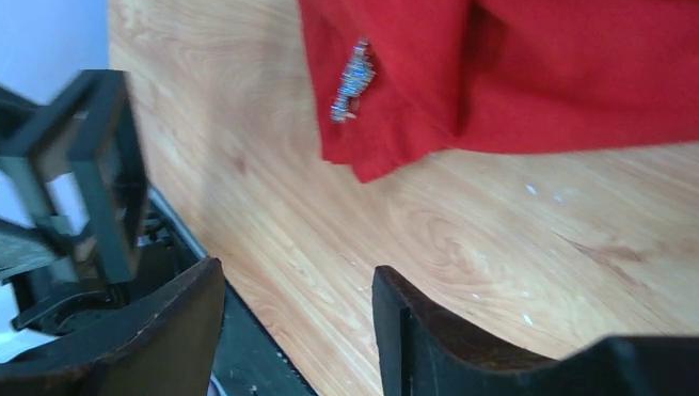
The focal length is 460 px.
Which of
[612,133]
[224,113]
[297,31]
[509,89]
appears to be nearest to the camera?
[612,133]

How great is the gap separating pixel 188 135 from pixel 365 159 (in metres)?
0.262

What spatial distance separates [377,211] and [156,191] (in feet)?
1.181

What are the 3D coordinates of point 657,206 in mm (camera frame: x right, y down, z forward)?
(99, 3, 154)

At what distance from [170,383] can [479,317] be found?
15.3 cm

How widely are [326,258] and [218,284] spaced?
6.14 inches

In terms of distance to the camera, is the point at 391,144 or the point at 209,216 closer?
the point at 391,144

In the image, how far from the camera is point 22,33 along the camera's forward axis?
1.771ft

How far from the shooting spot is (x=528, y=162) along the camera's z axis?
18.3 centimetres

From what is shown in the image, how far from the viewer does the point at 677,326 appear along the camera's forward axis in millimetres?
155

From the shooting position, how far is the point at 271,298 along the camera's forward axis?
351mm

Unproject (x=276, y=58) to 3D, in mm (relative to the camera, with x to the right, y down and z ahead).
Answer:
(-47, -90, 296)

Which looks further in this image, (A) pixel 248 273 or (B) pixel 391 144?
(A) pixel 248 273

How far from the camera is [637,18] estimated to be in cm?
14.1

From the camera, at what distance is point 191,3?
375 mm

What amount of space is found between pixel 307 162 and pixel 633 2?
186 millimetres

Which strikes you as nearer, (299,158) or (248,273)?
(299,158)

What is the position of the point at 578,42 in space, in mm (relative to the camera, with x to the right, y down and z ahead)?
(72, -49, 151)

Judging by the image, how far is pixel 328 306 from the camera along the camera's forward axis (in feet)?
0.975

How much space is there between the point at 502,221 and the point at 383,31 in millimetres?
91

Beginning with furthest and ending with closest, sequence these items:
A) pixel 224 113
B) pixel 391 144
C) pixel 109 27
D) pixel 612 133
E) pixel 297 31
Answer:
pixel 109 27 > pixel 224 113 > pixel 297 31 > pixel 391 144 > pixel 612 133

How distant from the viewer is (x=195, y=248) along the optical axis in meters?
0.452

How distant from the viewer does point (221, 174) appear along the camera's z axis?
383 millimetres
